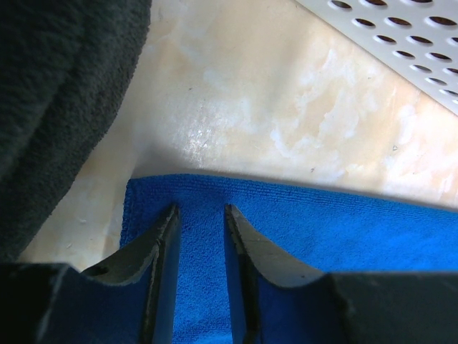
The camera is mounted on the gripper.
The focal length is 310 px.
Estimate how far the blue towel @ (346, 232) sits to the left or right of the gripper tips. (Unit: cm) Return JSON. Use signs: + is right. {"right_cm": 9.3}
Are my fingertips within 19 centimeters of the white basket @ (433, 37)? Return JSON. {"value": true}
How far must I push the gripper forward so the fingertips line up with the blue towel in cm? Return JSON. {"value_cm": 1.6}
